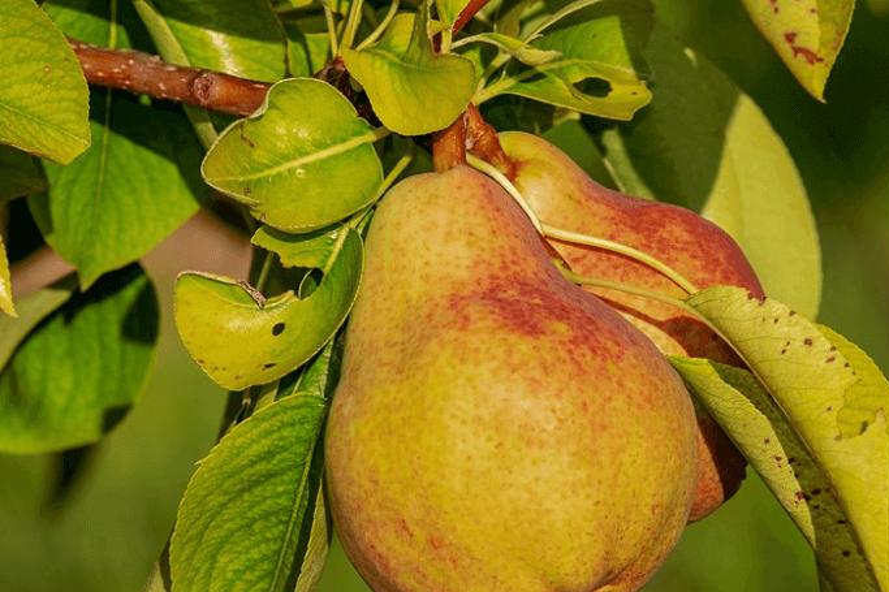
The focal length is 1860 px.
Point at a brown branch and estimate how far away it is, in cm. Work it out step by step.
Position in the image: (168, 80)
Opposite edges: (77, 56), (262, 100)
Span in the image = sqrt((262 - 77)**2 + (100 - 56)**2) = 190 px
Physical span ~ 4.1 cm
Depth = focal length * physical span / span in the image = 1860 * 4.1 / 190 = 40.1 cm
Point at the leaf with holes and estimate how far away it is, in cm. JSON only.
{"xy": [802, 487], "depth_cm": 37.8}
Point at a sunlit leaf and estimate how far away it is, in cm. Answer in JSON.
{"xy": [249, 526], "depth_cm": 38.0}
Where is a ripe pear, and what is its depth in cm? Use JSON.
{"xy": [497, 428], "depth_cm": 34.2}
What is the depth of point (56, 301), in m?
0.474
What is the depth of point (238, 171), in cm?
36.3
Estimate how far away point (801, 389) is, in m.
0.361
